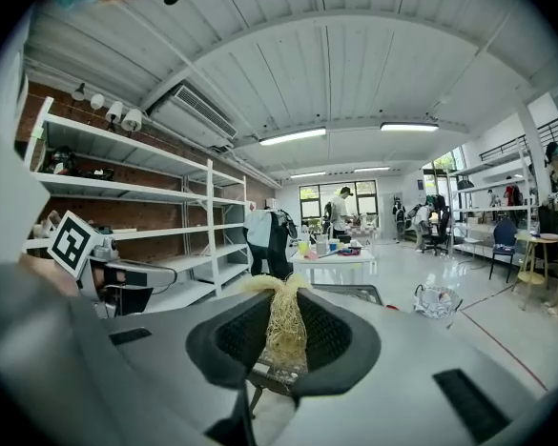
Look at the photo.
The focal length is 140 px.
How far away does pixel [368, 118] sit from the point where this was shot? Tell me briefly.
Around 2.04 m.
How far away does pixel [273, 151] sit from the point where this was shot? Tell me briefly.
Around 3.58 m.
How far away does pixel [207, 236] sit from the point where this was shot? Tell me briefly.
Around 2.61 m.
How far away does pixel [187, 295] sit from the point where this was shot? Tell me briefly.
Around 1.61 m.
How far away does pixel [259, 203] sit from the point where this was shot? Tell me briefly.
Around 4.85 m.
